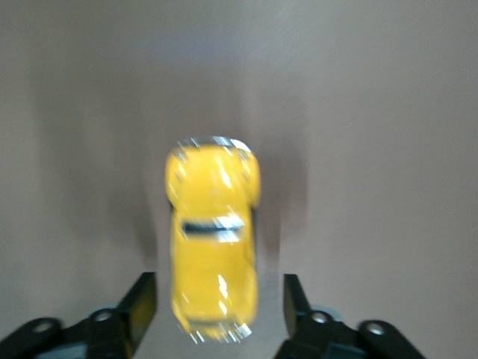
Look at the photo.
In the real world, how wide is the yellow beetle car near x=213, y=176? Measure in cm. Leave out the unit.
3.9
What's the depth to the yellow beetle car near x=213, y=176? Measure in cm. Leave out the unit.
12.9
